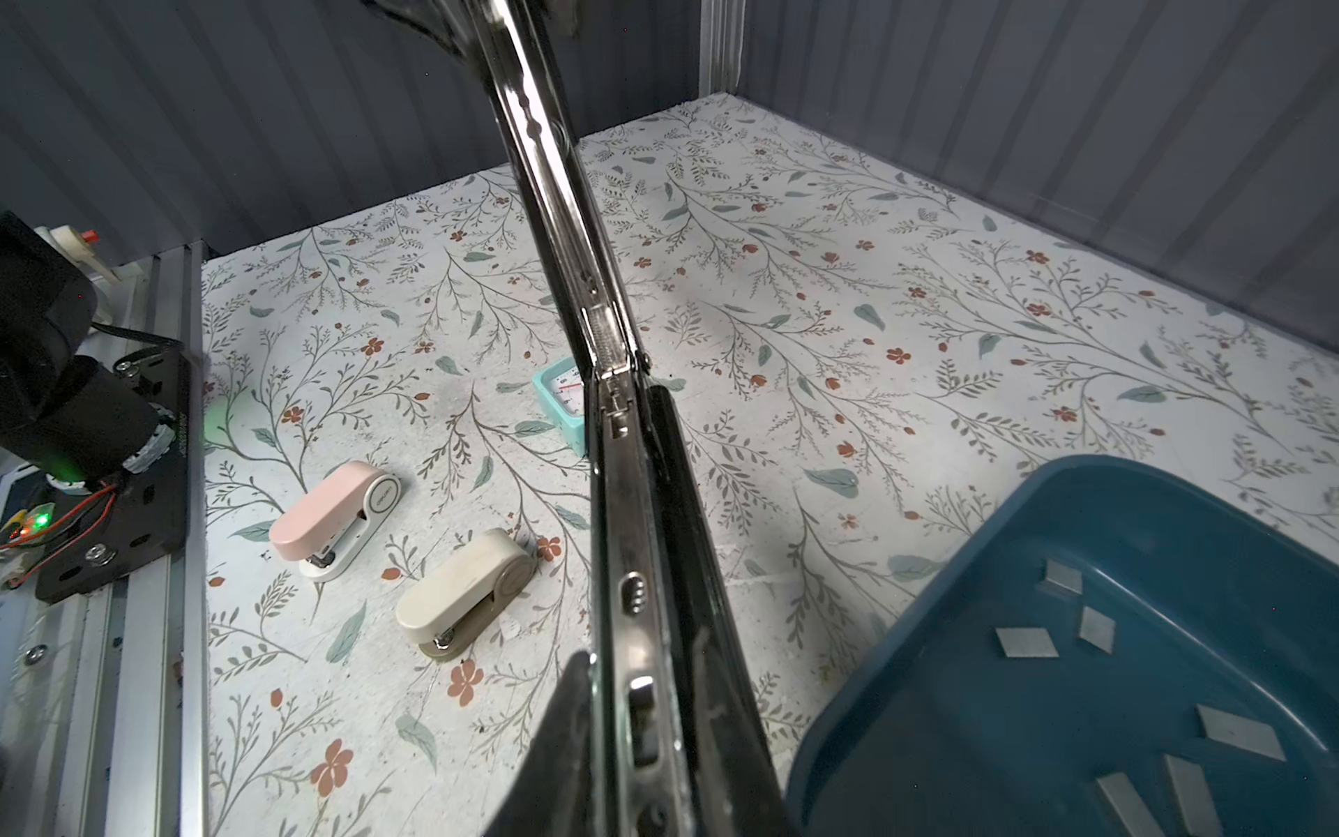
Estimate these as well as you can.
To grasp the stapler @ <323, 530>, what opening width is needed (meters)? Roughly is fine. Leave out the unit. 0.04
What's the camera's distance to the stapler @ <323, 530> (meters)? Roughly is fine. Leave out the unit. 0.26
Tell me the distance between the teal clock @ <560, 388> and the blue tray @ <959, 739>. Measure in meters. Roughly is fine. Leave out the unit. 0.28
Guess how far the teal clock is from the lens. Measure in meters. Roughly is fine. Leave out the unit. 0.33
